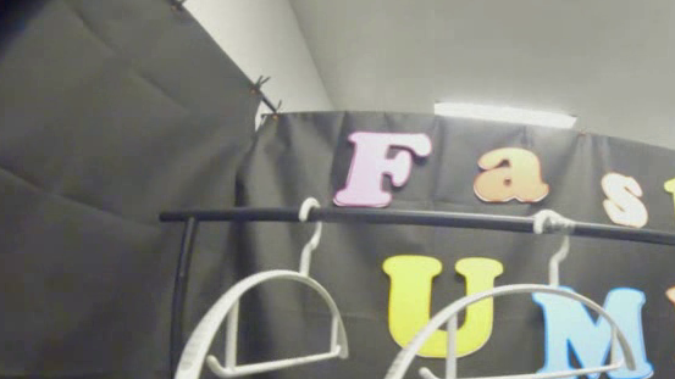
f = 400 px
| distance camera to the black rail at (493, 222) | 40.8 centimeters. |
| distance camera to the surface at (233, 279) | 120.6 centimeters. |
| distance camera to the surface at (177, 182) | 112.7 centimeters. |
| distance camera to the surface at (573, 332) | 79.8 centimeters. |
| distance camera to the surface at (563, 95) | 252.8 centimeters. |
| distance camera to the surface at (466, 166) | 128.7 centimeters. |
